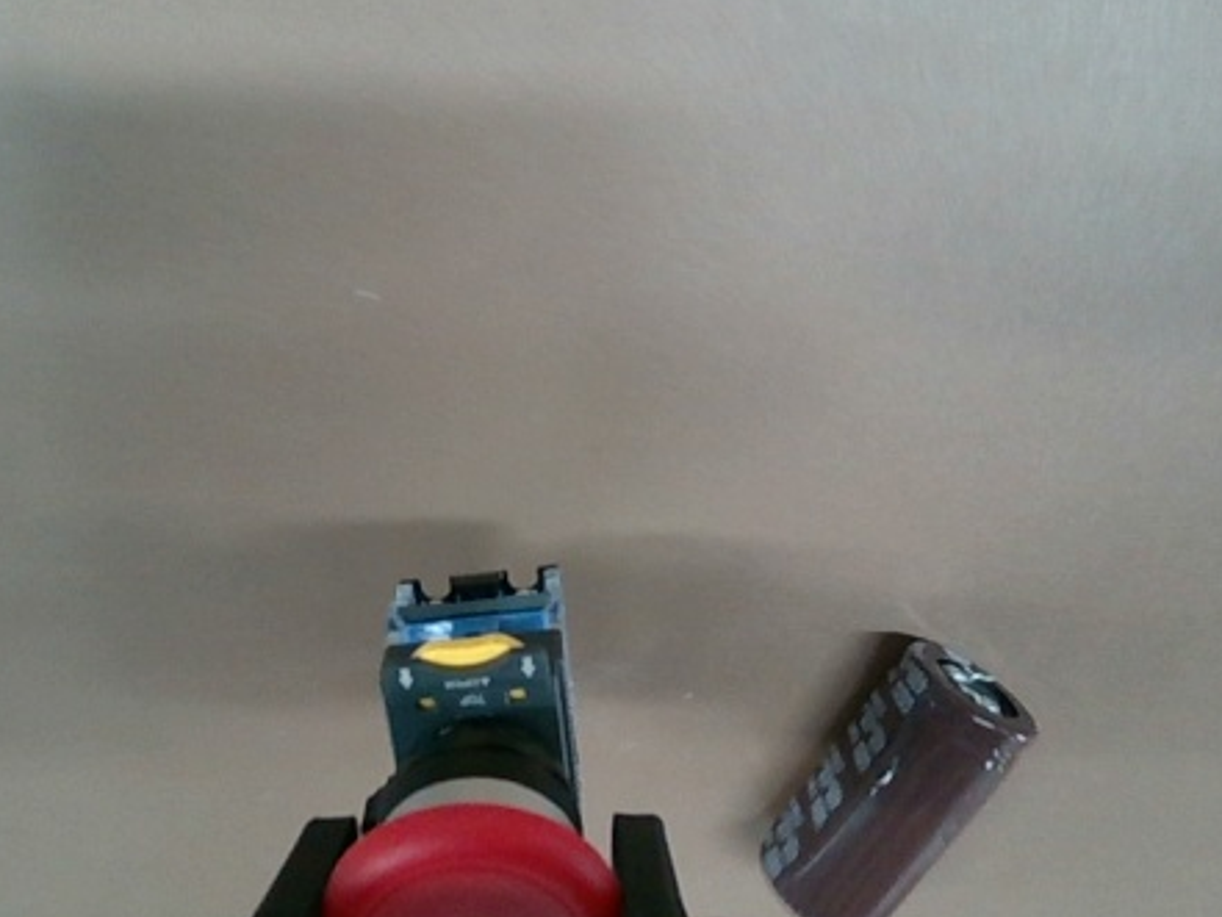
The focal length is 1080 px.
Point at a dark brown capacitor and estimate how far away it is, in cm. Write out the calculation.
Location: (935, 735)
Opposite edges: (791, 908), (984, 672)
Size in pixels = sqrt((984 - 791)^2 + (908 - 672)^2) = 305 px
Physical size ≈ 6.5 cm
Distance = focal length * physical size / size in pixels = 1080 * 6.5 / 305 = 23.0 cm
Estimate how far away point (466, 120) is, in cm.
19.8
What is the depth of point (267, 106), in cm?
19.7
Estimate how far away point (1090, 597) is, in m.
0.23
